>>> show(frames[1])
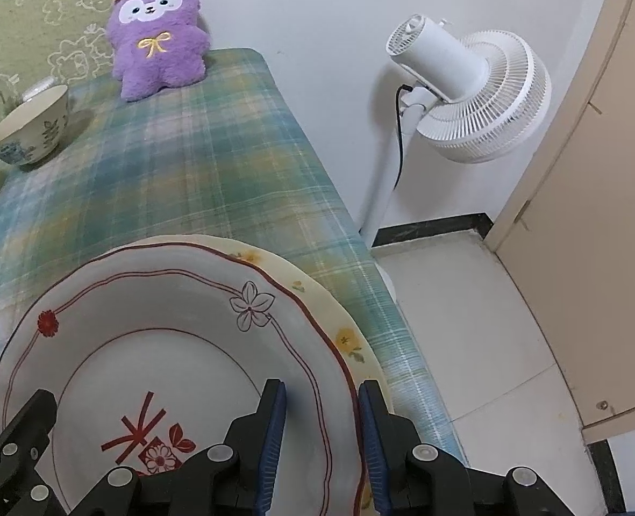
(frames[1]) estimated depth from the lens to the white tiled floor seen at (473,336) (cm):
99.2
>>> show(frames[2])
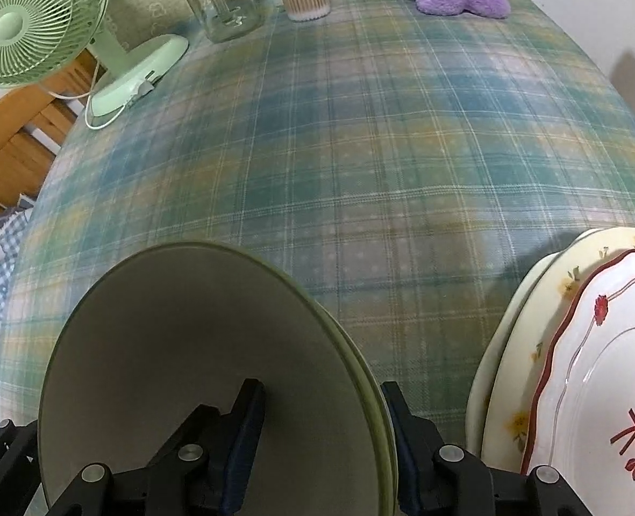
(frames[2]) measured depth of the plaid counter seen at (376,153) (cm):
21.6
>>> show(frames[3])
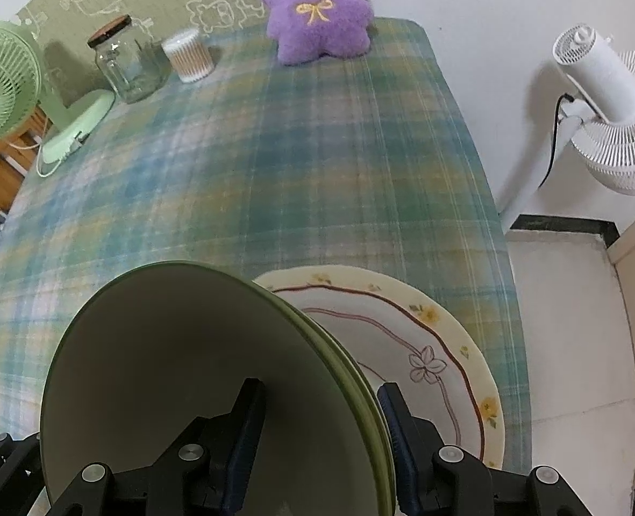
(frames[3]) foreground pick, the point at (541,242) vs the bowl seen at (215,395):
bowl seen at (215,395)
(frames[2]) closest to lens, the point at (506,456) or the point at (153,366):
point at (506,456)
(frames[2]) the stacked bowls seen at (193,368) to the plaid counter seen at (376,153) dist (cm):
17.5
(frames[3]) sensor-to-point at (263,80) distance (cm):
37.8
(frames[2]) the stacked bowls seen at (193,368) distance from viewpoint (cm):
11.6
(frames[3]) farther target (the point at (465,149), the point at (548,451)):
point at (548,451)
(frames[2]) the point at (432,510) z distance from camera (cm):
5.4
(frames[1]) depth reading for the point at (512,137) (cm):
43.1
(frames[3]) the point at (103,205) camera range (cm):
33.0
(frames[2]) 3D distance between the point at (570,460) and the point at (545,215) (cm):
14.3
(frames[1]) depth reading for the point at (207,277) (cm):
14.8
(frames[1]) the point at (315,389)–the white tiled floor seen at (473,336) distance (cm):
103.4
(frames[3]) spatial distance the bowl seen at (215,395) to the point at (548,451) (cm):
106.0
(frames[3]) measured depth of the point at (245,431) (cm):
8.2
